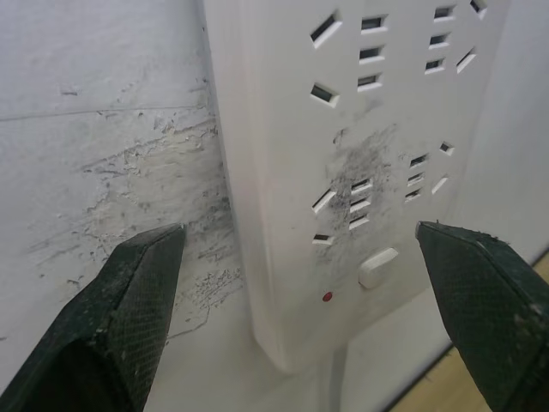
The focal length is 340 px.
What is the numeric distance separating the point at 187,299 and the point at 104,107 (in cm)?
6.9

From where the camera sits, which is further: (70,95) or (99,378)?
(70,95)

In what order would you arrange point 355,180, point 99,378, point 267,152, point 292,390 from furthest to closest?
point 292,390
point 355,180
point 267,152
point 99,378

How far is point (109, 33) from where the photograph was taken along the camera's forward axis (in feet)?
0.261

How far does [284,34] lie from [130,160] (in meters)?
0.054

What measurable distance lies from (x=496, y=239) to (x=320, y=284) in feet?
0.175

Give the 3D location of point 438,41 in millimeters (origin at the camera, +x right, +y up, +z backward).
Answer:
(48, 47, -98)

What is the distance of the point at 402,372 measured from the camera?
10.33 inches

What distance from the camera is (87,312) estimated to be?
61 mm

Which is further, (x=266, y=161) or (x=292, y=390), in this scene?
(x=292, y=390)

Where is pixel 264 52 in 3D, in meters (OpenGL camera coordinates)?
(-0.002, 0.032, -0.073)

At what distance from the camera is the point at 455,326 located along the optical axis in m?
0.080

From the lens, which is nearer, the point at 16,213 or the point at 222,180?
the point at 16,213

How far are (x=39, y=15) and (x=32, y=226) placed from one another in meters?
0.050

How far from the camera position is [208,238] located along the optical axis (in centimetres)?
11.6

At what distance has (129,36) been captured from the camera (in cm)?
8.2

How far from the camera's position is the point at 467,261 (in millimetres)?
76

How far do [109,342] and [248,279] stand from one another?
0.057 m

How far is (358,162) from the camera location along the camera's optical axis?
0.098 m

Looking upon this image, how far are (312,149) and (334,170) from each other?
1.1 cm

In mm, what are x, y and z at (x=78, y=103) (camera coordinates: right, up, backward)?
(-48, 24, -84)

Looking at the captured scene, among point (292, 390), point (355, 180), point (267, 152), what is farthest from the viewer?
point (292, 390)

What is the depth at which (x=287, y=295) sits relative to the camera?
0.105 m
